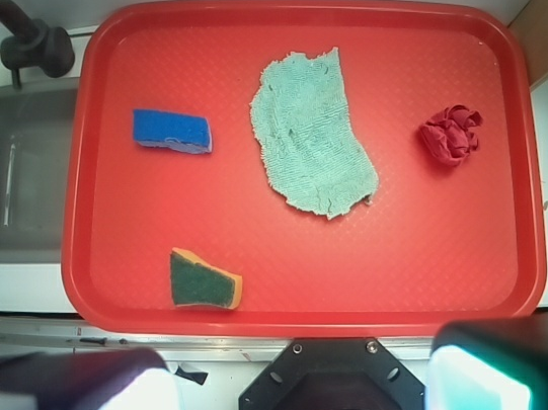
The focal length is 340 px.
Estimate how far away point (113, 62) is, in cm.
29.8
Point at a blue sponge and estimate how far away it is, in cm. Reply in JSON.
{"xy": [171, 131], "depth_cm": 27.2}
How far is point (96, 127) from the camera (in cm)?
29.0
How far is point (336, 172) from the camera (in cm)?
28.5
